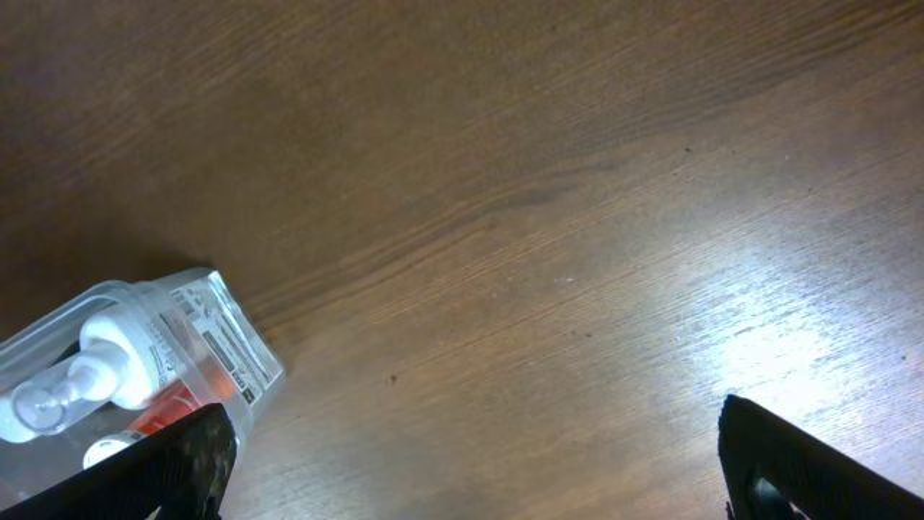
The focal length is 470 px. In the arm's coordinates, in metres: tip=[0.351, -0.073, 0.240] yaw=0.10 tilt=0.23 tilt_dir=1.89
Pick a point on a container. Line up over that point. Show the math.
Container: pixel (178, 312)
Where the gripper would land: (478, 237)
Gap right in the image: about -0.183 m
Gap up in the image: about -0.039 m
Image right, in the arm's axes = (cos(yaw), sin(yaw)) = (cos(0.10), sin(0.10)) = (0.995, 0.100)
Image up, in the arm's axes = (-sin(yaw), cos(yaw)) = (-0.100, 0.995)
Move = gap right * image right + gap up * image up = -0.183 * (0.995, 0.100) + (-0.039) * (-0.100, 0.995) = (-0.178, -0.057) m
Goal = tip + move = (0.351, -0.073) + (-0.178, -0.057) = (0.173, -0.130) m
Length of the move = sqrt((-0.178)^2 + (-0.057)^2) = 0.187 m
Lined up before the move (within 0.02 m)? 0.187 >= 0.02, so no
